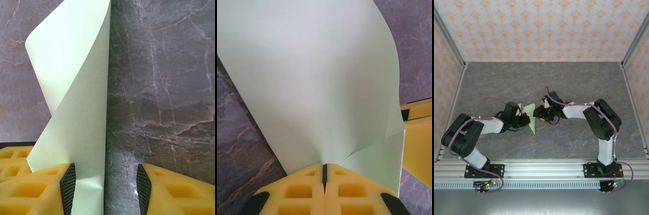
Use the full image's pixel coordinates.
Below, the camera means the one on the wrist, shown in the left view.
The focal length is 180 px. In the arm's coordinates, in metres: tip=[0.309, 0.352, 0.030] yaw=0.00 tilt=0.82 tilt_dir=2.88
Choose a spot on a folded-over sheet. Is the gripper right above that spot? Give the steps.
Folded-over sheet: at (77, 109)
Spot straight below the gripper: (123, 160)
Offset right in the image ≈ -0.013 m
Offset up in the image ≈ 0.033 m
Image right, in the arm's axes = (cos(yaw), sin(yaw)) = (cos(0.00), sin(0.00)) = (1.000, 0.000)
Image up, in the arm's axes = (-sin(yaw), cos(yaw)) = (0.000, 1.000)
Move = offset right * image right + offset up * image up = -0.013 * (1.000, 0.000) + 0.033 * (0.000, 1.000) = (-0.013, 0.033) m
Goal = tip + move = (0.309, 0.352) + (-0.013, 0.033) = (0.296, 0.385) m
Length of the move = sqrt((-0.013)^2 + 0.033^2) = 0.035 m
Lined up (within 0.02 m)? 0.035 >= 0.02, so no
